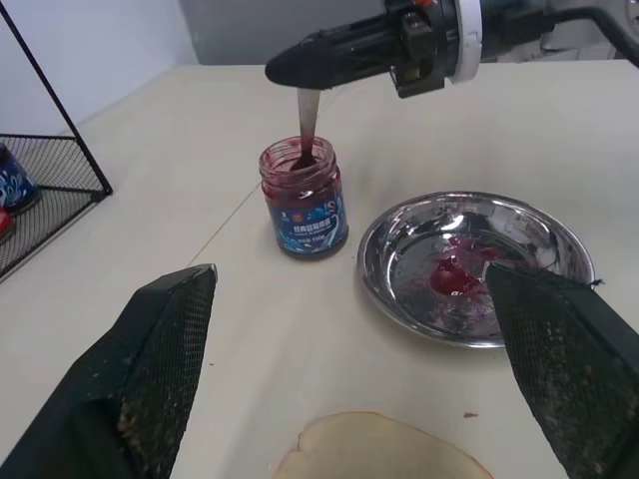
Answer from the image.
- How far away from the viewer does the small slim silvery metal spoon located at (306, 118) sit?
- 26.8 cm
- Please report the distance between the lens and the spot at pixel (242, 273).
- 31.1 cm
- Need depth of the spot at pixel (538, 240) from the camera.
- 26.8 cm
